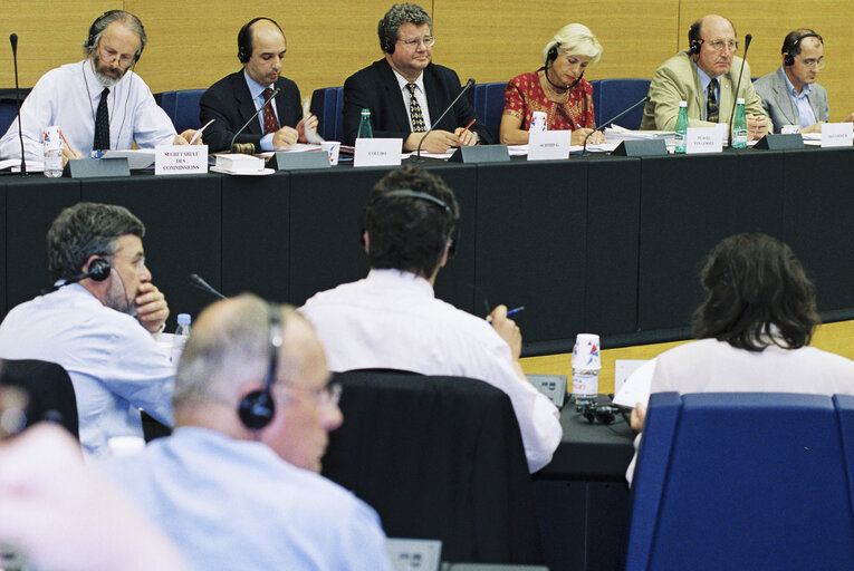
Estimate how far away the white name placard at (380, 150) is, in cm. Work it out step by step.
Edges: (353, 153), (402, 153)
Physical span across the view ≈ 15.0 cm
Span in pixels = 402 - 353 = 49 px
Focal length ≈ 2260 px
Depth = focal length * physical span / span in pixels = 2260 * 15.0 / 49 = 691.8 cm
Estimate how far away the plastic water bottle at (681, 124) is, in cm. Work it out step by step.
Edges: (684, 100), (678, 154)
Physical span across the view ≈ 19.7 cm
Span in pixels = sqrt((684 - 678)^2 + (154 - 100)^2) = 54 px
Depth = focal length * physical span / span in pixels = 2260 * 19.7 / 54 = 824.5 cm
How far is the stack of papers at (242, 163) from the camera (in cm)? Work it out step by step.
Edges: (210, 166), (274, 170)
Physical span across the view ≈ 18.5 cm
Span in pixels = sqrt((274 - 210)^2 + (170 - 166)^2) = 64 px
Depth = focal length * physical span / span in pixels = 2260 * 18.5 / 64 = 653.3 cm
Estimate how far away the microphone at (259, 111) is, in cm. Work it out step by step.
Edges: (265, 89), (240, 153)
Physical span across the view ≈ 21.2 cm
Span in pixels = sqrt((265 - 240)^2 + (153 - 89)^2) = 69 px
Depth = focal length * physical span / span in pixels = 2260 * 21.2 / 69 = 694.4 cm
